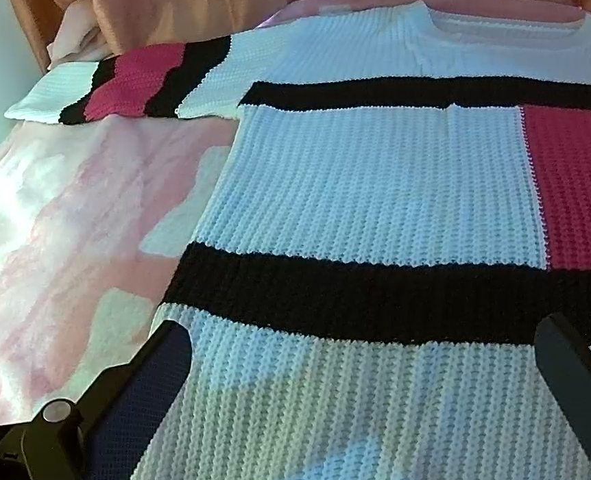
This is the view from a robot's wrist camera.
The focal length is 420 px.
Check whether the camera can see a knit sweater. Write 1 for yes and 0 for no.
1
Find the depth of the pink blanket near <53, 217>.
about 36.1 cm
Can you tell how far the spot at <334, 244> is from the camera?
about 24.5 cm
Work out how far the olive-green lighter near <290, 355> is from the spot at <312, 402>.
I don't see the olive-green lighter anywhere in the frame.
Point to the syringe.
I can't see the syringe here.
